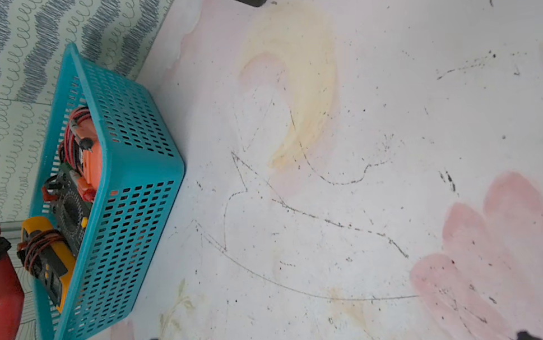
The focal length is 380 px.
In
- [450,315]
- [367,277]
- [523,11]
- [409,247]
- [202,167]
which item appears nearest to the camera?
[523,11]

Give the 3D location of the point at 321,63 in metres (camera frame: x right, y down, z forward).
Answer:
(0.045, -0.086, 0.319)

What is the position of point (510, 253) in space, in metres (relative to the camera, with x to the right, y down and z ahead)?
(0.135, 0.044, 0.196)

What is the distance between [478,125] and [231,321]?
31.5 centimetres

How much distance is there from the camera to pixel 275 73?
0.370 metres

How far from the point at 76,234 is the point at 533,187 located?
558 mm

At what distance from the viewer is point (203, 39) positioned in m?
0.485

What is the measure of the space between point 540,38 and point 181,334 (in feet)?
1.584

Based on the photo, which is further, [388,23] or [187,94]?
[187,94]

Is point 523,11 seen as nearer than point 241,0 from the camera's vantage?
Yes

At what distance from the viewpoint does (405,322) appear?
0.250m

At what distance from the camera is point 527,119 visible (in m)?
0.189

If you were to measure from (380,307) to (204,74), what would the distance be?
335 mm

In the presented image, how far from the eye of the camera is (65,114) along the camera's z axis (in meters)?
0.620

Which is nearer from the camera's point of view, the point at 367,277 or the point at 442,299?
the point at 442,299

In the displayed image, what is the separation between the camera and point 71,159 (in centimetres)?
54.7

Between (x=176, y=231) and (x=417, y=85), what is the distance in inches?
14.94

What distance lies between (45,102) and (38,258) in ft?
0.787

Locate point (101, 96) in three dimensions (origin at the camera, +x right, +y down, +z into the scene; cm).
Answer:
(-20.5, -8.7, 50.4)

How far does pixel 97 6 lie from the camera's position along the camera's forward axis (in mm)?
580

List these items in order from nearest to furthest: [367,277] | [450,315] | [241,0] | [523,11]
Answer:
1. [523,11]
2. [450,315]
3. [367,277]
4. [241,0]

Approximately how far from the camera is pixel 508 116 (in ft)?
0.645

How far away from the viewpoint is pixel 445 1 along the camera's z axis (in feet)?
0.747
